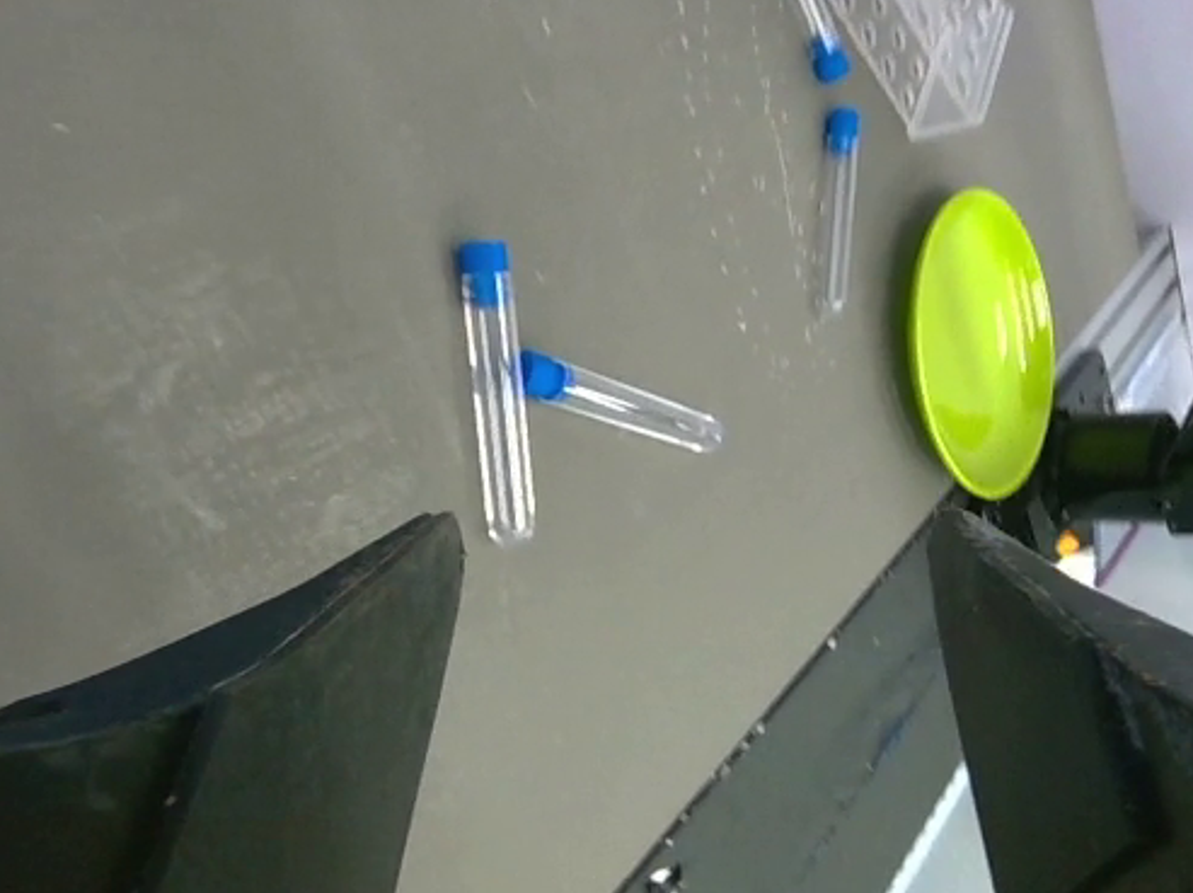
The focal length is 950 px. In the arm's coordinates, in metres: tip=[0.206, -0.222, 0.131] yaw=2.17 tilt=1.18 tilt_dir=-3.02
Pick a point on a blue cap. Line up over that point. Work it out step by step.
Blue cap: at (545, 376)
Going straight down, the gripper lands at: (333, 525)
Error right in the picture ≈ 0.057 m
Error up in the picture ≈ 0.041 m
Picture right, in the arm's axes = (cos(yaw), sin(yaw)) = (cos(2.17), sin(2.17)) = (-0.564, 0.826)
Picture up, in the arm's axes = (-sin(yaw), cos(yaw)) = (-0.826, -0.564)
Move = error right * picture right + error up * picture up = 0.057 * (-0.564, 0.826) + 0.041 * (-0.826, -0.564) = (-0.066, 0.024) m
New position = tip + move = (0.206, -0.222) + (-0.066, 0.024) = (0.140, -0.198) m
Length of the move = sqrt((-0.066)^2 + 0.024^2) = 0.070 m
Lined up to begin with (within 0.02 m)? 0.070 >= 0.02, so no
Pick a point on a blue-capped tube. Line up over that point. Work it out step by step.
Blue-capped tube: at (482, 257)
Going straight down, the gripper lands at: (333, 525)
Error right in the picture ≈ 0.035 m
Error up in the picture ≈ 0.071 m
Picture right, in the arm's axes = (cos(yaw), sin(yaw)) = (cos(2.17), sin(2.17)) = (-0.564, 0.826)
Picture up, in the arm's axes = (-sin(yaw), cos(yaw)) = (-0.826, -0.564)
Move = error right * picture right + error up * picture up = 0.035 * (-0.564, 0.826) + 0.071 * (-0.826, -0.564) = (-0.078, -0.011) m
New position = tip + move = (0.206, -0.222) + (-0.078, -0.011) = (0.128, -0.233) m
Length of the move = sqrt((-0.078)^2 + (-0.011)^2) = 0.079 m
Lined up to begin with (within 0.02 m)? 0.079 >= 0.02, so no
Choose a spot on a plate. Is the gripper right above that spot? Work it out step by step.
Plate: at (981, 327)
Going straight down, the gripper lands at: (333, 525)
Error right in the picture ≈ 0.346 m
Error up in the picture ≈ 0.094 m
Picture right, in the arm's axes = (cos(yaw), sin(yaw)) = (cos(2.17), sin(2.17)) = (-0.564, 0.826)
Picture up, in the arm's axes = (-sin(yaw), cos(yaw)) = (-0.826, -0.564)
Move = error right * picture right + error up * picture up = 0.346 * (-0.564, 0.826) + 0.094 * (-0.826, -0.564) = (-0.273, 0.233) m
New position = tip + move = (0.206, -0.222) + (-0.273, 0.233) = (-0.067, 0.011) m
Length of the move = sqrt((-0.273)^2 + 0.233^2) = 0.359 m
Lined up (within 0.02 m)? 0.359 >= 0.02, so no
